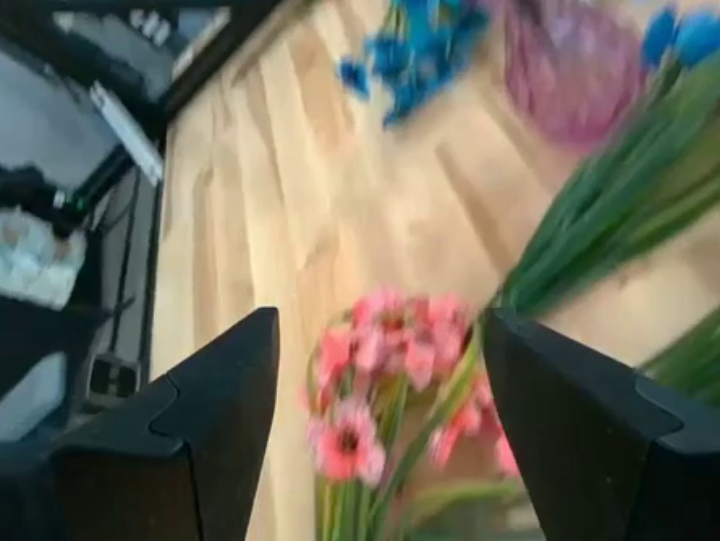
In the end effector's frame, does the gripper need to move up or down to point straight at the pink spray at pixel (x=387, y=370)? down
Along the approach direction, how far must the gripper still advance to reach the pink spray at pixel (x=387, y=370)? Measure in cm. approx. 11.1 cm
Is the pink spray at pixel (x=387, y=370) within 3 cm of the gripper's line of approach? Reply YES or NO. NO
